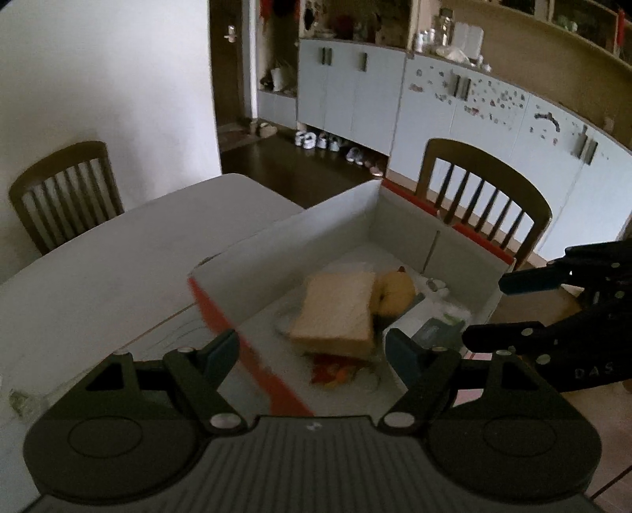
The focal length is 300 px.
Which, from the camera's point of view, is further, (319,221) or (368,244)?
(368,244)

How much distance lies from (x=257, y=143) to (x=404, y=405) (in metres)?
2.79

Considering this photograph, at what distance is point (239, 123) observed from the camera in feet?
9.40

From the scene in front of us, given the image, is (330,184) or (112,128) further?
(330,184)

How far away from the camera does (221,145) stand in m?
2.48

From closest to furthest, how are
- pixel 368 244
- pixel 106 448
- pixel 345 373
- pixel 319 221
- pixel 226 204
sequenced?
pixel 106 448
pixel 345 373
pixel 319 221
pixel 368 244
pixel 226 204

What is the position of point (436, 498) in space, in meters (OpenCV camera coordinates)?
(0.021, 0.040, 0.035)

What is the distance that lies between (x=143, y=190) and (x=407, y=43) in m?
1.74

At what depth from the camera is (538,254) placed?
1.49 meters

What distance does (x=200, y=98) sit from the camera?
1066mm

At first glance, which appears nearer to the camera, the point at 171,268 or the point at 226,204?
the point at 171,268

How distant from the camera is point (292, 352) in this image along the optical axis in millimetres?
315

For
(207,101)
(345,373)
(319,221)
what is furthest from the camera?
(207,101)

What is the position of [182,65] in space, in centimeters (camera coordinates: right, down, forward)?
(-52.7, -79.7, 91.0)

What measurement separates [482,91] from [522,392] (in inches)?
71.28

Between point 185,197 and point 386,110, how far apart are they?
1755 millimetres

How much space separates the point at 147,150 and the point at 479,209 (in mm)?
1857

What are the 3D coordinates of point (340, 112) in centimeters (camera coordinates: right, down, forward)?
(21.4, -118.3, 210.7)

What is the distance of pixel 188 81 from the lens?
0.98 metres

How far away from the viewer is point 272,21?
7.112 ft

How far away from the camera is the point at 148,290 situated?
36.6cm

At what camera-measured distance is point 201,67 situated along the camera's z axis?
973mm

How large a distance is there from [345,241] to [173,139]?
42.00 inches
